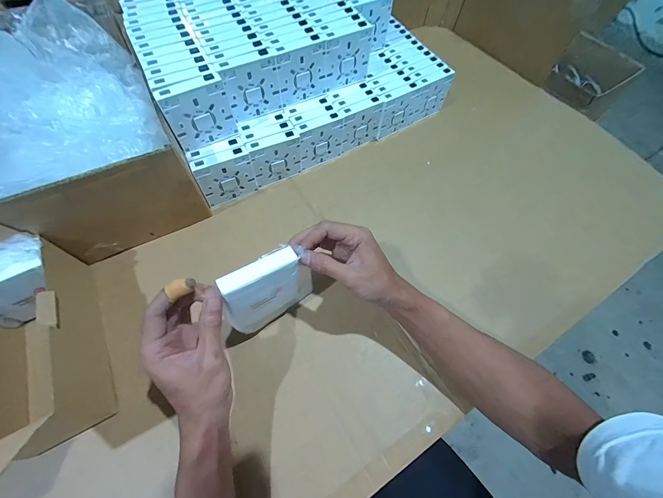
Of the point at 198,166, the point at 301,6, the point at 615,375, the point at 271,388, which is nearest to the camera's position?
the point at 271,388

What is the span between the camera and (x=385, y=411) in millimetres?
356

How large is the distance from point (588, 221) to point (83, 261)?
0.99 meters

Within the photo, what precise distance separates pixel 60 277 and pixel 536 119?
1.03 meters

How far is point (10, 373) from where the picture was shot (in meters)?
0.33

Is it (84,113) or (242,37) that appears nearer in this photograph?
(84,113)

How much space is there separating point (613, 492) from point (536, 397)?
8.4cm

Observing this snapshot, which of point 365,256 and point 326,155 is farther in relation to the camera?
point 326,155

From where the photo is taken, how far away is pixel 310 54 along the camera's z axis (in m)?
0.44

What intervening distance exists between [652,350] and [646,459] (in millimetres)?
1423

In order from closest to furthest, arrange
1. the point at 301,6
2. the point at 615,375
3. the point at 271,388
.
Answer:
the point at 271,388, the point at 301,6, the point at 615,375

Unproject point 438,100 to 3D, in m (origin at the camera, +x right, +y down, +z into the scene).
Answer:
(0.225, -0.310, 0.596)

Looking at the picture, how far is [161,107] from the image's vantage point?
0.36 meters

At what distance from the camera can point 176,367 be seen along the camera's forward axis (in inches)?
10.18

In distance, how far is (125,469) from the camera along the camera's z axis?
32.3 cm

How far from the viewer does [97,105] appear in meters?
0.40

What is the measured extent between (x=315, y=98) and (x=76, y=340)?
1.652 ft

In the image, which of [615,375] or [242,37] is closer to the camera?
[242,37]

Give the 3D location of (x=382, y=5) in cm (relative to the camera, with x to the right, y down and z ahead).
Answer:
(9.2, -43.7, 51.1)

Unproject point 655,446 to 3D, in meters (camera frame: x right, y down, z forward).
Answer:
(0.277, 0.169, 0.244)

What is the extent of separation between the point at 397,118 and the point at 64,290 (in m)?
0.61

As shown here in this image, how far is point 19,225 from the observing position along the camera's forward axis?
0.33 m

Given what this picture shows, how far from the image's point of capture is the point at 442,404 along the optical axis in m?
0.35
